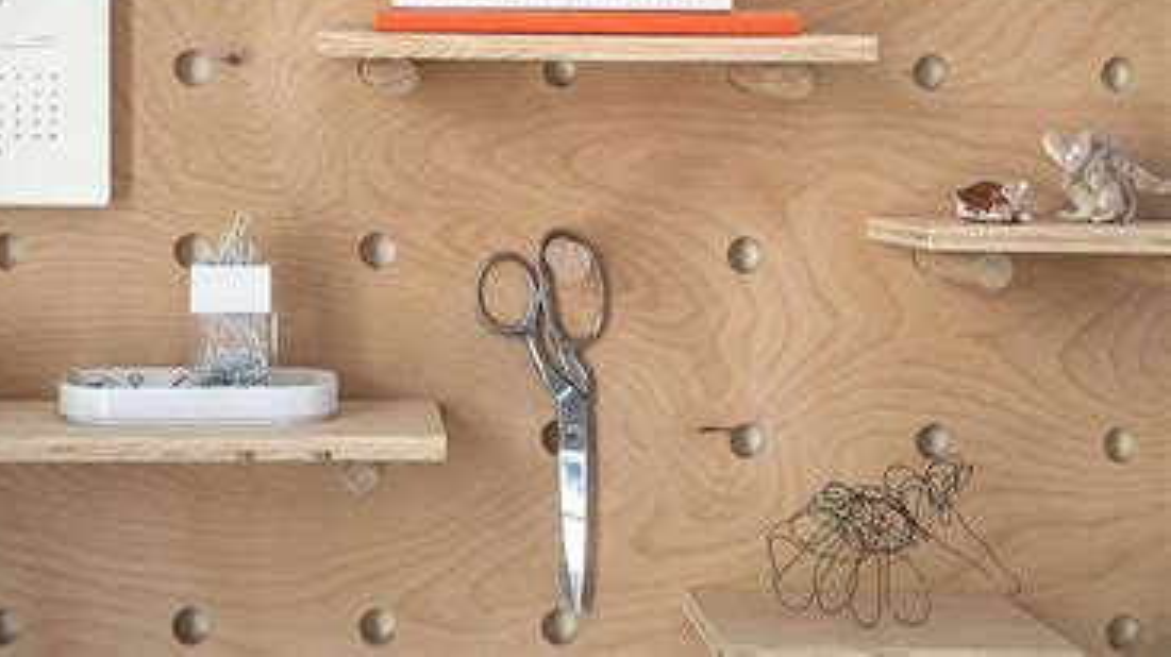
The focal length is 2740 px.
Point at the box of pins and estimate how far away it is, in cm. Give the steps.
Position in the image: (234, 314)
Edge pixels: (231, 384), (240, 215)
Size in pixels = sqrt((240 - 231)**2 + (384 - 215)**2) = 169 px
True size ~ 9.8 cm
Distance = focal length * true size / size in pixels = 2740 * 9.8 / 169 = 158.9 cm
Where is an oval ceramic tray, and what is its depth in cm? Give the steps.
Position in the image: (193, 400)
Edge pixels: (59, 397), (336, 400)
Size in pixels = sqrt((336 - 59)**2 + (400 - 397)**2) = 277 px
True size ~ 15.7 cm
Distance = focal length * true size / size in pixels = 2740 * 15.7 / 277 = 155.3 cm
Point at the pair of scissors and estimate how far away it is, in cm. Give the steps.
Position in the image: (556, 377)
Edge pixels: (547, 231), (582, 607)
Size in pixels = sqrt((582 - 547)**2 + (607 - 231)**2) = 378 px
True size ~ 22.5 cm
Distance = focal length * true size / size in pixels = 2740 * 22.5 / 378 = 163.1 cm
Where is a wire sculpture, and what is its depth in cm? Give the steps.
Position in the image: (879, 543)
Edge pixels: (773, 569), (968, 524)
Size in pixels = sqrt((968 - 773)**2 + (569 - 524)**2) = 200 px
True size ~ 12.0 cm
Distance = focal length * true size / size in pixels = 2740 * 12.0 / 200 = 164.4 cm
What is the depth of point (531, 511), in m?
1.65
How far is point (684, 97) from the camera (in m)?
1.66
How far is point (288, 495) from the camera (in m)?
1.65
